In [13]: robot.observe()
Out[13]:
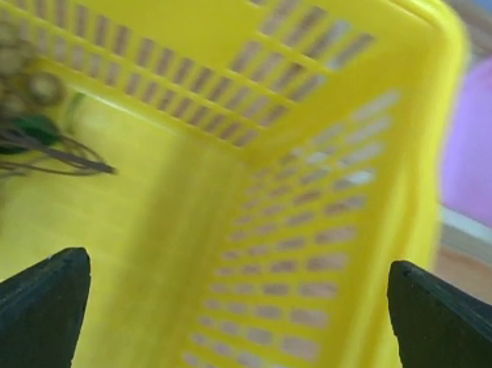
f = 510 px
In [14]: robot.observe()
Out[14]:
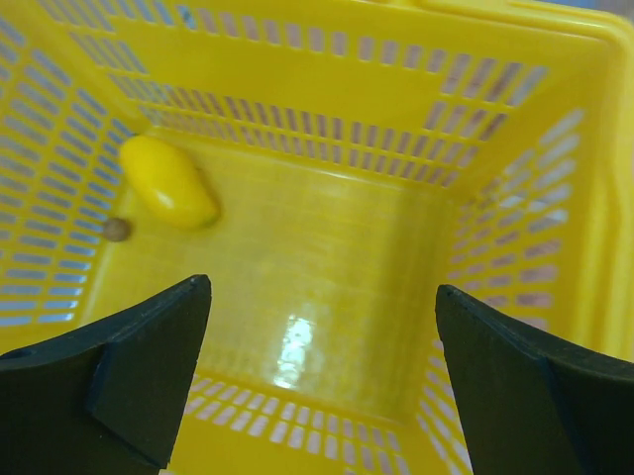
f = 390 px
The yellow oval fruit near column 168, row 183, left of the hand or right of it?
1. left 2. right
1
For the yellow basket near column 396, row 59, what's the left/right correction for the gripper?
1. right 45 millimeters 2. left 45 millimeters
1
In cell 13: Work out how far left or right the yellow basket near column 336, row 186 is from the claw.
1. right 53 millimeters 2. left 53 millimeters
1
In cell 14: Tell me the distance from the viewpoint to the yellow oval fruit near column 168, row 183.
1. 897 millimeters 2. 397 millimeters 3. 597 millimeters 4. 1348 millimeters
2
